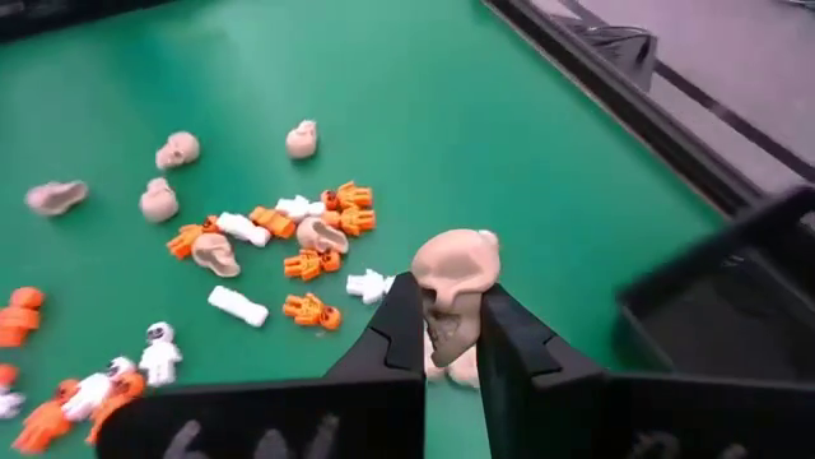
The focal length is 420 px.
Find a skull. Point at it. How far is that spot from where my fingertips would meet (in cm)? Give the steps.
Where the fingertips would meet: pixel (452, 300), depth ≈ 10.9 cm
Skull: pixel (456, 262), depth ≈ 10.4 cm
Ahead = object depth − fingertip depth = 10.4 − 10.9 = -0.5 cm
Right of the fingertips ≈ 0.1 cm
Down from the fingertips ≈ -1.0 cm
Straight-line distance = √(ahead² + right² + down²) = √((-0.5)² + 0.1² + (-1.0)²) = 1.1 cm
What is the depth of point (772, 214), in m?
0.24
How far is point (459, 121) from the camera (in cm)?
33.8
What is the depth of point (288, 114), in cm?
34.3
